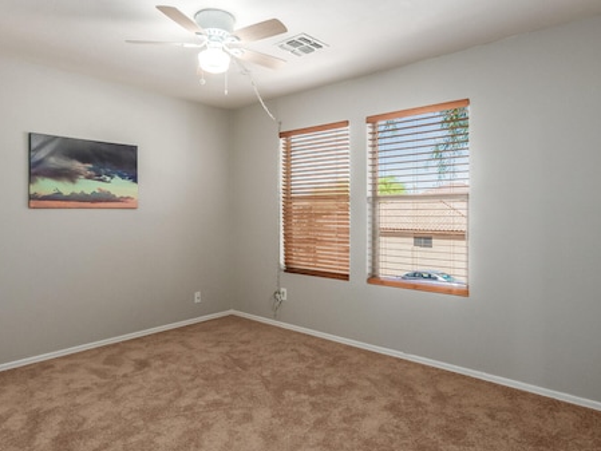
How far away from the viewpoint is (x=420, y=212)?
357 centimetres

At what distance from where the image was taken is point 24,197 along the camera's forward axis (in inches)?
129

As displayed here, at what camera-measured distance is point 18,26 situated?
260 cm

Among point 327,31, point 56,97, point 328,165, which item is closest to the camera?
point 327,31

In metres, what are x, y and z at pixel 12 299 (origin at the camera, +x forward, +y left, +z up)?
(3.25, 2.33, -0.60)

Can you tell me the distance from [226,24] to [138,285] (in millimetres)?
2703

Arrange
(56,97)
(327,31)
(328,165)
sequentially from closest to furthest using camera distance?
1. (327,31)
2. (56,97)
3. (328,165)

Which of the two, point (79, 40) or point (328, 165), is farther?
point (328, 165)

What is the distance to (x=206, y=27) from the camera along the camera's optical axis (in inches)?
98.8

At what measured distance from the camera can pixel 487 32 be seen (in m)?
2.94

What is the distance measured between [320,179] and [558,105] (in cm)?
206

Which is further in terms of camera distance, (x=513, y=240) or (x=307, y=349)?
(x=307, y=349)

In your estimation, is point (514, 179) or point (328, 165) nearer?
point (514, 179)

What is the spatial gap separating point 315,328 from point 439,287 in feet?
4.57

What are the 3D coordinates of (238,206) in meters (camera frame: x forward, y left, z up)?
(4.97, 0.75, 0.23)

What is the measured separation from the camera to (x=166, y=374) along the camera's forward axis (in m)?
3.19

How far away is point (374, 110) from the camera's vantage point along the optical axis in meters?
3.77

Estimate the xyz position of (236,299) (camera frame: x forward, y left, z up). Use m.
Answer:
(5.06, 0.79, -0.89)

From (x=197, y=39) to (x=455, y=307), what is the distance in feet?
9.19

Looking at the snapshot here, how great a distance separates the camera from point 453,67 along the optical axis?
331 centimetres

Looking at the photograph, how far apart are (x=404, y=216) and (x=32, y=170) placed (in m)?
3.15

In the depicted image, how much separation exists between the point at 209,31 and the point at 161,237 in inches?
96.3

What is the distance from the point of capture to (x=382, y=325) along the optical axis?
380cm
